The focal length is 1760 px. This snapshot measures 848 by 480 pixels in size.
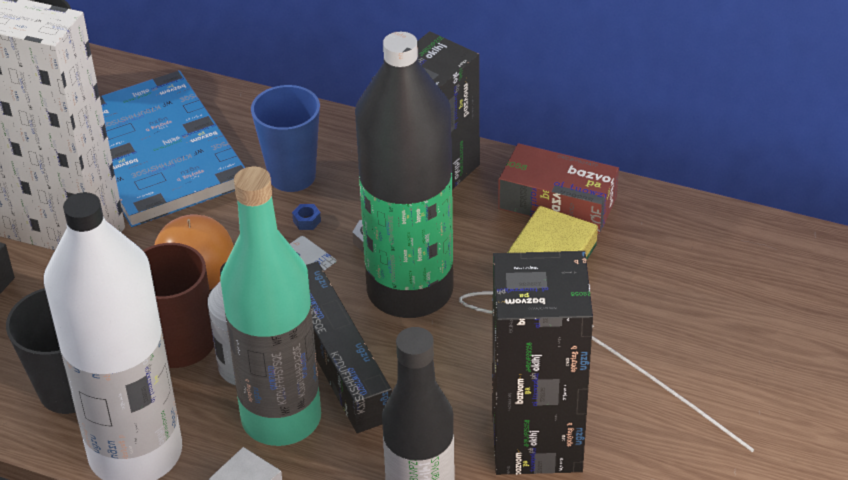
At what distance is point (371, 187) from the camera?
1.638 meters

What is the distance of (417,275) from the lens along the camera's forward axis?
5.588 feet

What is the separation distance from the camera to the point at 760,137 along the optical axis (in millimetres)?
2037

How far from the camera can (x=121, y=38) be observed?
2330 mm

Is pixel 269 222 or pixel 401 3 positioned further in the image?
pixel 401 3

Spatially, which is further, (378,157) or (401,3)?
(401,3)

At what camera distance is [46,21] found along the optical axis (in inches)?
64.54

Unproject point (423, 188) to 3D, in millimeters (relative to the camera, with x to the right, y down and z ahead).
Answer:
(0, -48, 1627)

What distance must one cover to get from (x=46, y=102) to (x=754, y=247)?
72.4cm

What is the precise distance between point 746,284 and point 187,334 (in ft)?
1.834

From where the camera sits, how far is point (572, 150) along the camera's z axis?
7.090ft

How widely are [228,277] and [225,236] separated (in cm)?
24.5

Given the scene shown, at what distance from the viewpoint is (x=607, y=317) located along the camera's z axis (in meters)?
1.739

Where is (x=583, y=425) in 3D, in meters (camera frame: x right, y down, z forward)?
(0.141, 0.164, 1.554)

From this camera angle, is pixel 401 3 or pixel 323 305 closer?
pixel 323 305

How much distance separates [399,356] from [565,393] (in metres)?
0.185

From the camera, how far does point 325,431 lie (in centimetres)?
164.3
